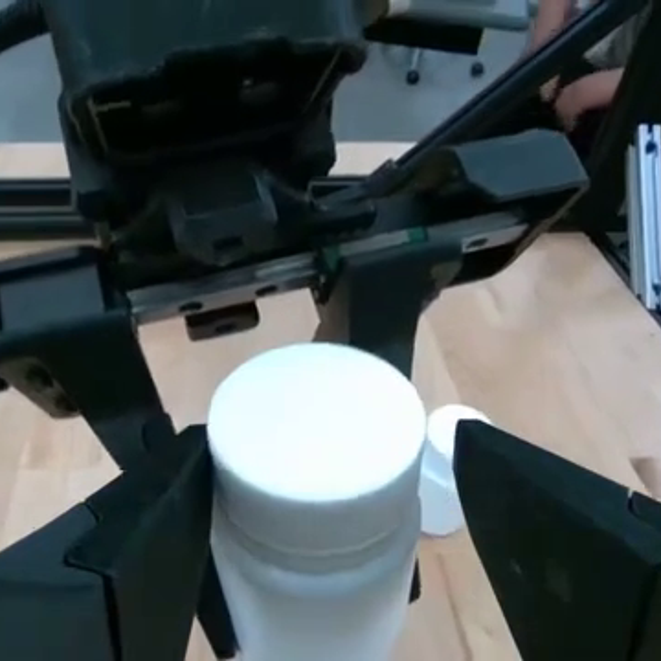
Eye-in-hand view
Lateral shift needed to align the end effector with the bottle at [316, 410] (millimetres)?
The TCP must translate sideways to align with the bottle at [316, 410], by 3 mm to the left.
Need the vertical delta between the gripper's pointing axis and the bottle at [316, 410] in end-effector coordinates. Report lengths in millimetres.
The up/down offset of the bottle at [316, 410] from the tool axis, in the end effector's frame, is 11 mm up.
